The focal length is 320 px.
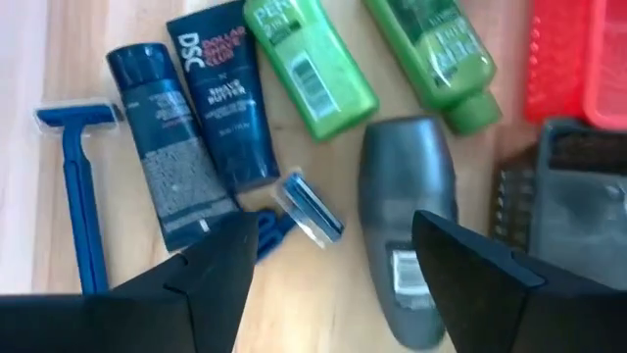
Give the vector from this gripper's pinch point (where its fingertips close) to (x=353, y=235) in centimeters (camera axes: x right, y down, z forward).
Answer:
(1.1, 1.3, 6.2)

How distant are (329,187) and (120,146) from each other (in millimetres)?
115

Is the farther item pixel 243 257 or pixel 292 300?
pixel 292 300

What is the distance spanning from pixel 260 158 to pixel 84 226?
0.100 metres

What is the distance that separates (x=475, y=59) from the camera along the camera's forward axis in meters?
0.151

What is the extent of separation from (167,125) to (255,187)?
0.176 feet

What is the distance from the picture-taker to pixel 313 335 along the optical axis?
17.1 centimetres

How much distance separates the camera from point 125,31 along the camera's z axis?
17.0 cm

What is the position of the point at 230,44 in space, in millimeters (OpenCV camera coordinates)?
(-42, -68, 163)

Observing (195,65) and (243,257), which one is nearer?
(243,257)

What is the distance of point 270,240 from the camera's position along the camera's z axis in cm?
16.7

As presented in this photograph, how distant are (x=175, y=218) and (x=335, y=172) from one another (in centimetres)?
8.5

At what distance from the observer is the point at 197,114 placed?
0.170 meters

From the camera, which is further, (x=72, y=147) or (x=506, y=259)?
(x=72, y=147)

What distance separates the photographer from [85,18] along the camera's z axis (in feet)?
0.557

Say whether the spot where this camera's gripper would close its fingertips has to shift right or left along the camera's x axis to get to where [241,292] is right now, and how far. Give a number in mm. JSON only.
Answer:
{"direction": "left", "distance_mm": 30}

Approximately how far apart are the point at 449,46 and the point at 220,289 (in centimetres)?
14.6

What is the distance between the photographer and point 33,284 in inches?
6.77

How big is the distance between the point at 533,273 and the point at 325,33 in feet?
0.437

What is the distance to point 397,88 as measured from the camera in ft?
0.561

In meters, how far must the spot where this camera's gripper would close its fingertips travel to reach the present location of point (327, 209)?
0.061

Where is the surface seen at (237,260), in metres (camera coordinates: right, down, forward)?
(-0.020, 0.022, 0.083)

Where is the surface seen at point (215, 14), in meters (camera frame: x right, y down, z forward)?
(-0.051, -0.084, 0.164)

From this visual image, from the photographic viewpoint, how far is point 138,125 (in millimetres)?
158

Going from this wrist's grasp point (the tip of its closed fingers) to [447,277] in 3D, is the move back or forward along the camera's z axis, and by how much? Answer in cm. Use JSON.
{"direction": "back", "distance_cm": 2.4}
